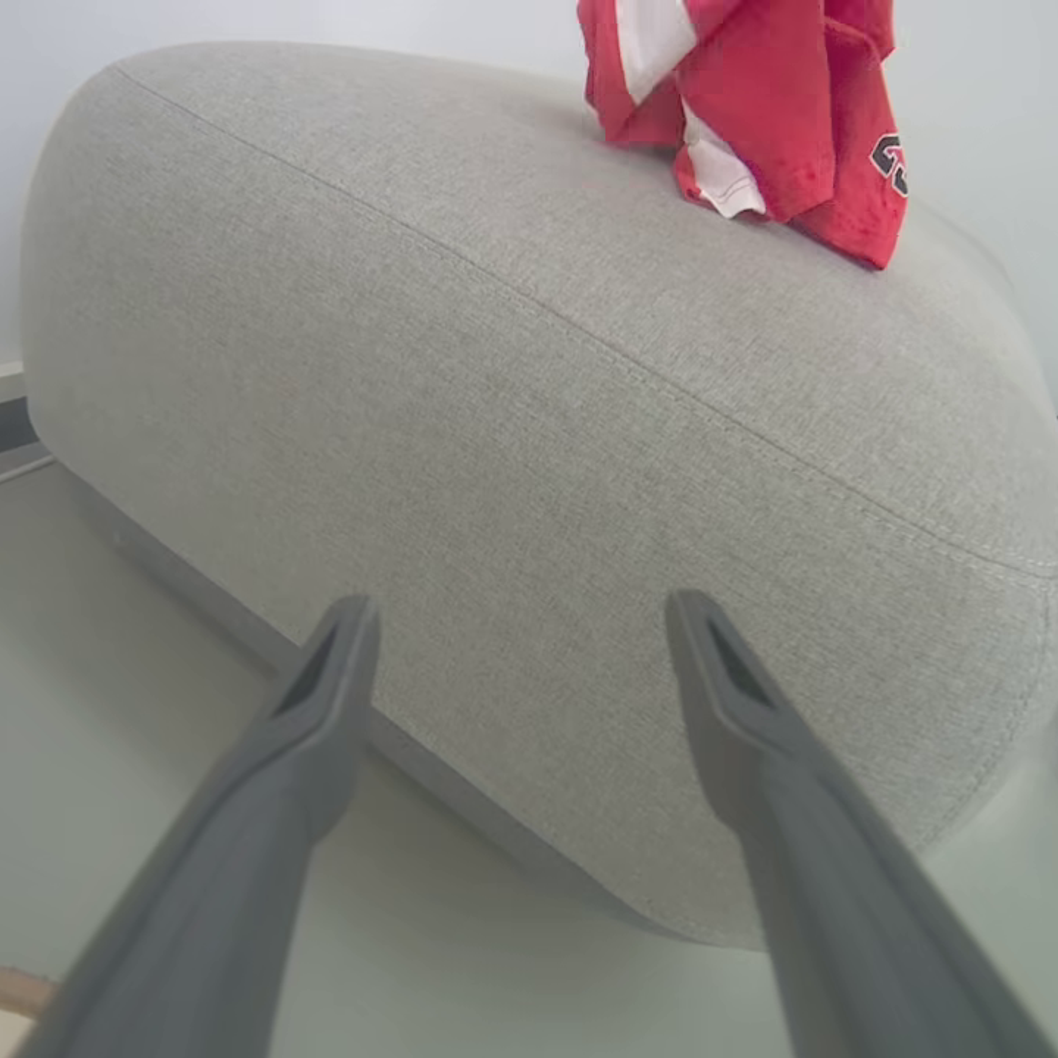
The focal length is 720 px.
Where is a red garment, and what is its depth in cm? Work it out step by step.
Pixel: (741, 78)
Edge pixels: (606, 134), (897, 134)
Apparent size = 897 - 606 = 291 px
Actual size ≈ 13.6 cm
Distance from the camera = focal length × actual size / apparent size = 720 × 13.6 / 291 = 33.6 cm
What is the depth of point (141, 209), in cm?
32.3
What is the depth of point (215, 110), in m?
0.317
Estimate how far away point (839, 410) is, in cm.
26.3
